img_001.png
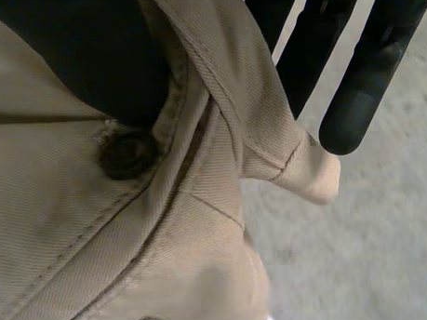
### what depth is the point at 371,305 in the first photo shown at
I'd say 53.7 centimetres.

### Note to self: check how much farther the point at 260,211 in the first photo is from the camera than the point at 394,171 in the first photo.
It's 8.8 centimetres deeper.

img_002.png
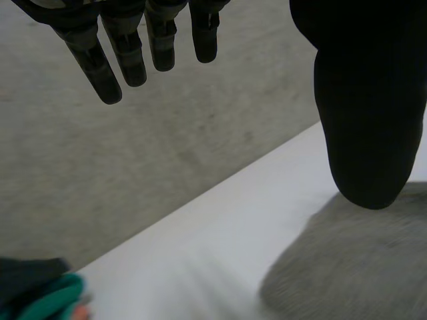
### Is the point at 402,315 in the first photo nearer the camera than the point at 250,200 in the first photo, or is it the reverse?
The point at 402,315 in the first photo is nearer the lens.

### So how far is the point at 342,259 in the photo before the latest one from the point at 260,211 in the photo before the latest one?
15.0 centimetres

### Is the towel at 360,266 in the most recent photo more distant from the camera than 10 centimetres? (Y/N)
Y

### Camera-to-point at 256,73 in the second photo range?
Roughly 73.0 centimetres.

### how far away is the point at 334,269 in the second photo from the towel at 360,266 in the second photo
Just about 2.4 centimetres.

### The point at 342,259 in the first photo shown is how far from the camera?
I'd estimate 56.1 centimetres.

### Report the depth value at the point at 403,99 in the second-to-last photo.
Depth: 54.3 centimetres.

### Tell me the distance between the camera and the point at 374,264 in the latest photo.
The camera is 24.9 centimetres from the point at 374,264 in the latest photo.

